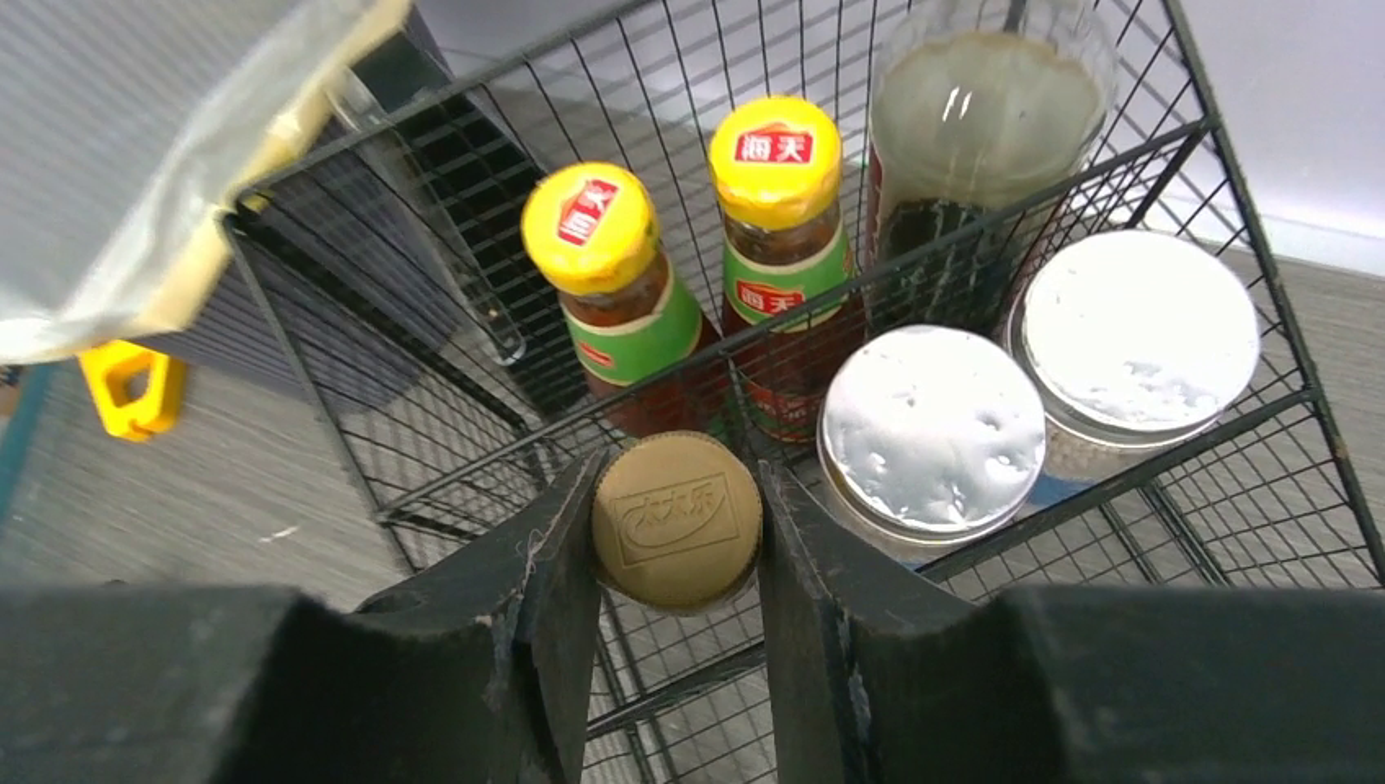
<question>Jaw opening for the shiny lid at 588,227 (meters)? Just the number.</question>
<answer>0.032</answer>
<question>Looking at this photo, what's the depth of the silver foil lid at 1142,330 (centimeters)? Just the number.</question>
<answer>18.0</answer>
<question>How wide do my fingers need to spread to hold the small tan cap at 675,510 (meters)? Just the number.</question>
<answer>0.027</answer>
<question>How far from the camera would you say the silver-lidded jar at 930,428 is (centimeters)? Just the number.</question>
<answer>18.3</answer>
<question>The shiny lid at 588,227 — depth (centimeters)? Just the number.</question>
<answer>17.1</answer>
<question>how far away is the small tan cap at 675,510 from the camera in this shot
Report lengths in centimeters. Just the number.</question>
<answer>11.5</answer>
